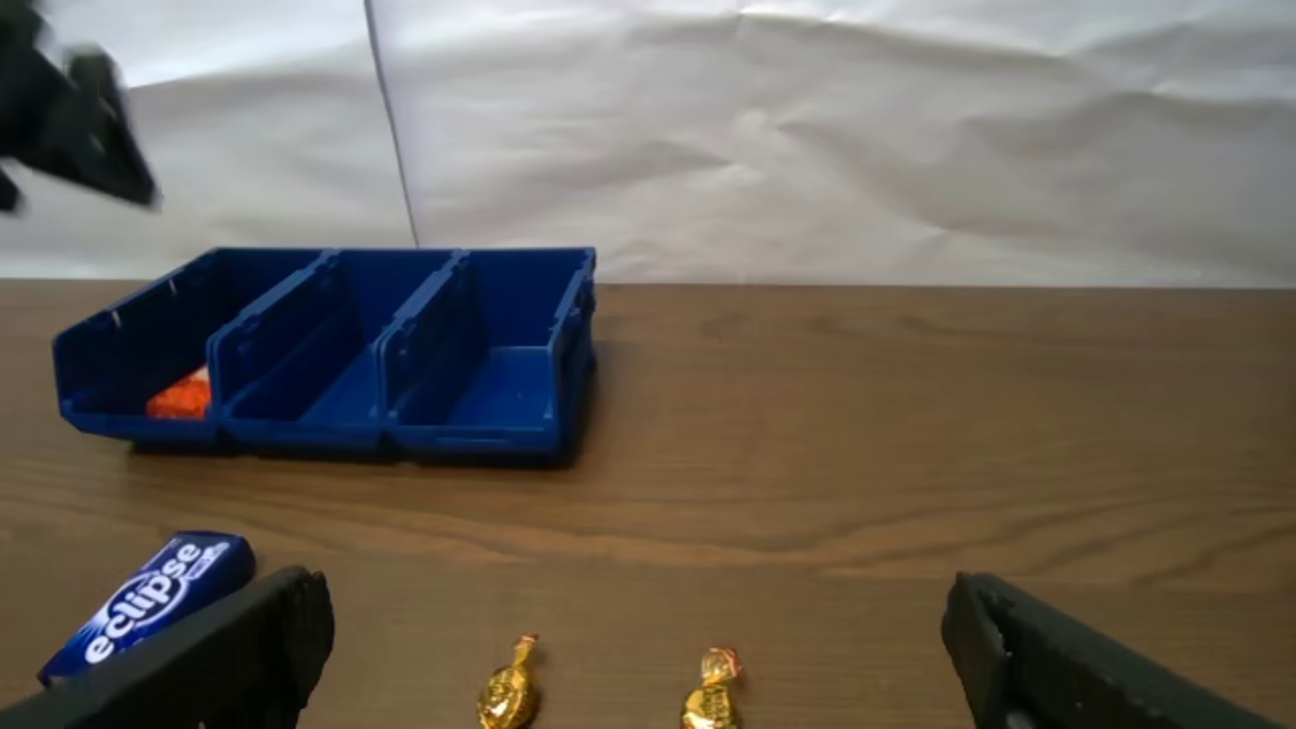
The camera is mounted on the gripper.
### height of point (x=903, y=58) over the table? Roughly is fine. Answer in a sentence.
Relative to the table, the height of point (x=903, y=58) is 7 in.

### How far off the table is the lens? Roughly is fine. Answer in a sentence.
The lens's height over the table is 10 in.

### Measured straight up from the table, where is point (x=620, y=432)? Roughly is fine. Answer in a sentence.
Measured up from the table, point (x=620, y=432) is at 0 in.

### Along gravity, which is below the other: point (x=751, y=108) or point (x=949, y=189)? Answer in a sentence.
Of point (x=751, y=108) and point (x=949, y=189), point (x=949, y=189) is lower.

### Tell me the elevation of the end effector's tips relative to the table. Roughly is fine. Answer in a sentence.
The fingertips are 7 in off the table.

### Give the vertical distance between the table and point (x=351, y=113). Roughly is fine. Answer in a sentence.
Measured up from the table, point (x=351, y=113) is at 6 in.

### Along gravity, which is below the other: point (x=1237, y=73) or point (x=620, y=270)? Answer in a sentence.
Of point (x=1237, y=73) and point (x=620, y=270), point (x=620, y=270) is lower.

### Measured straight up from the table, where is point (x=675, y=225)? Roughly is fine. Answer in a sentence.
Relative to the table, the height of point (x=675, y=225) is 2 in.

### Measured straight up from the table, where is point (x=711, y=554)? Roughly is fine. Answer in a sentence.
Point (x=711, y=554) is 0 in above the table.

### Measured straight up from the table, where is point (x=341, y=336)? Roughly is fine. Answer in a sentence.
Point (x=341, y=336) is 1 in above the table.

